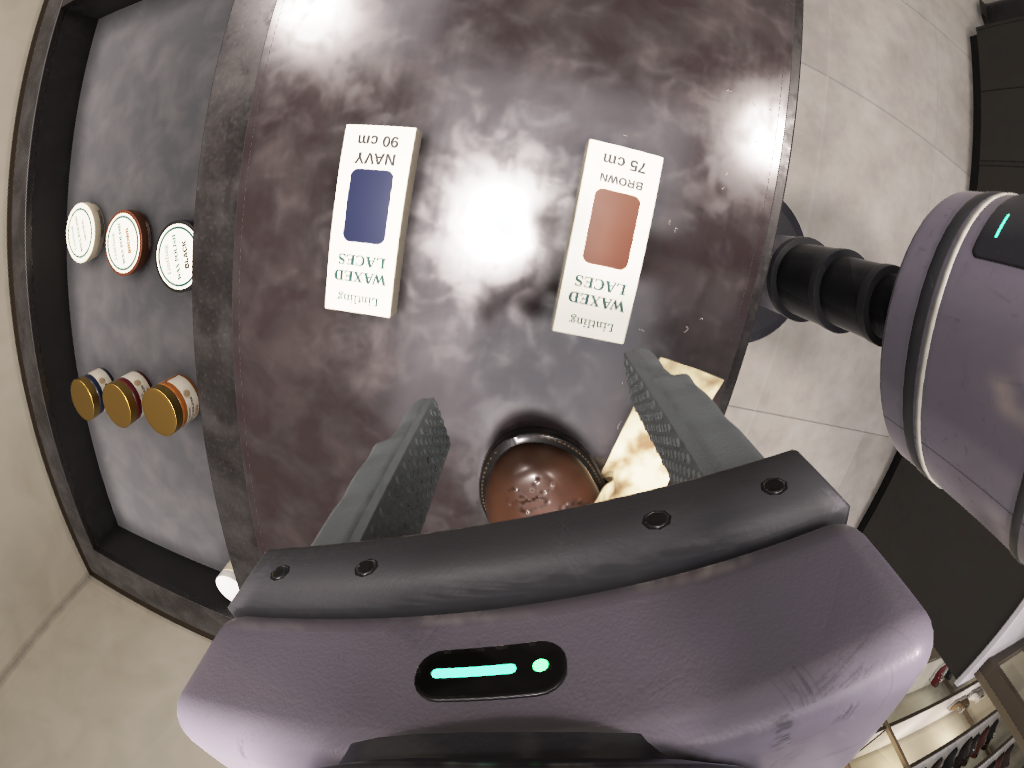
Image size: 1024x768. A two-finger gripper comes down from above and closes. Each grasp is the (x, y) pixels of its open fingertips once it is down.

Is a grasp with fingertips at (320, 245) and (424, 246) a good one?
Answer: Yes

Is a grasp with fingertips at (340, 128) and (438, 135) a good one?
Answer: No

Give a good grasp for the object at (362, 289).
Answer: [[327, 215], [423, 225]]

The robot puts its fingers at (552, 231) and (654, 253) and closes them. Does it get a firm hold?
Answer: Yes

